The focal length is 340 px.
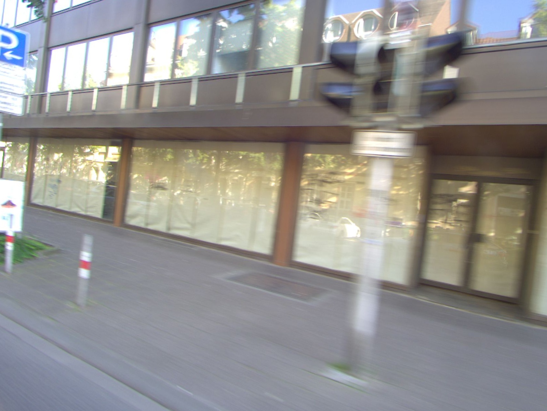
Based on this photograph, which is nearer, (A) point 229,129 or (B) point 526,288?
(B) point 526,288

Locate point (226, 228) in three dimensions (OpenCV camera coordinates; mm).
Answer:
(-1195, 571, 8605)

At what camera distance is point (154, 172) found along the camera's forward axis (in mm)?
10128

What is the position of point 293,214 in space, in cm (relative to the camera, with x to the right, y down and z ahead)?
(44, 19, 761)

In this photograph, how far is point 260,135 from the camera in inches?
307

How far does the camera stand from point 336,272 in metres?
7.01

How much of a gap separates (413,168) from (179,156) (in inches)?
246

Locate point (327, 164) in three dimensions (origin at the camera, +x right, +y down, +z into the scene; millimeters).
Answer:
(1152, -859, 7331)

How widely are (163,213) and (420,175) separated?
696 cm

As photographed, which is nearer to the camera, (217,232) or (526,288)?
(526,288)

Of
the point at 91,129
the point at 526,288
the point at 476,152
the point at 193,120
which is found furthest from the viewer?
the point at 91,129

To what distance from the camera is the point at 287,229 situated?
763 centimetres

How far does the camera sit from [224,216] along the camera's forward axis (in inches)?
342

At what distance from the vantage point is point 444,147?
22.3 feet

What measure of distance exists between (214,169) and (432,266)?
18.6ft

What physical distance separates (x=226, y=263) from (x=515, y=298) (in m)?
5.63

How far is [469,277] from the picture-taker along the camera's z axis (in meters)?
6.67

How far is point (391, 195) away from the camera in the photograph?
6.64 metres

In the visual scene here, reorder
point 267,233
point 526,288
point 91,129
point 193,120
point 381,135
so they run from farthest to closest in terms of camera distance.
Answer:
point 91,129 → point 267,233 → point 193,120 → point 526,288 → point 381,135

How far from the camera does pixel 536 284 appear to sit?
5378 mm

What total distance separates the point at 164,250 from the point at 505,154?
7367 mm

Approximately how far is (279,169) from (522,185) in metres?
4.83

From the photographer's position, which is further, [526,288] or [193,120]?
[193,120]
